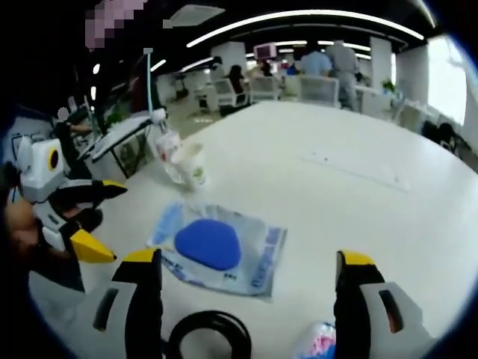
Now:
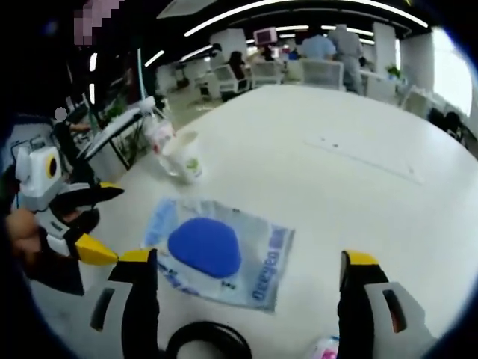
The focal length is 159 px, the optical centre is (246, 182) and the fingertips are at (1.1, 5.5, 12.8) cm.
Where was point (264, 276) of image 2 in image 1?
[262, 266]
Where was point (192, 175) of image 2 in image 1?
[196, 183]
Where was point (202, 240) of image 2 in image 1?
[207, 238]
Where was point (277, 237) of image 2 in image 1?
[273, 235]
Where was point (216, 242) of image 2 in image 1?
[219, 240]
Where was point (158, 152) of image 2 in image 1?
[166, 161]
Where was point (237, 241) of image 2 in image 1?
[237, 239]
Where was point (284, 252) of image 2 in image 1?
[279, 246]
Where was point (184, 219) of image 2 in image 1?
[189, 220]
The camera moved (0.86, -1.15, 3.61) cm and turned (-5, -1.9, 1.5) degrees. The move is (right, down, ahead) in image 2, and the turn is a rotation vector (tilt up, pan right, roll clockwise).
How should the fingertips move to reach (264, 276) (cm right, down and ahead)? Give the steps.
Same point in image 1: (262, 266)
Lens distortion: too large to triangulate
Estimated depth ≈ 14.4 cm
Right of the camera ≈ 2.0 cm
Down from the camera ≈ 9.7 cm
Offset = (right, down, depth) − fingertips = (2.0, 9.7, 14.4) − (1.1, 5.5, 12.8) = (0.9, 4.2, 1.6) cm
Is that point where the fingertips would close? no
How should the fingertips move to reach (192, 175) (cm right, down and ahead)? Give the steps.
Same point in image 1: (196, 183)
Lens distortion: small
Corrected for the turn = (196, 183) rotated by (5, 1.9, -1.5) degrees = (201, 170)
Parallax in x = 201 − 192 = 9 px, too small to triangulate
Estimated depth ≈ 27.7 cm
Right of the camera ≈ -9.7 cm
Down from the camera ≈ -1.3 cm
Offset = (right, down, depth) − fingertips = (-9.7, -1.3, 27.7) − (1.1, 5.5, 12.8) = (-10.8, -6.8, 14.9) cm
Is that point where the fingertips would close? no
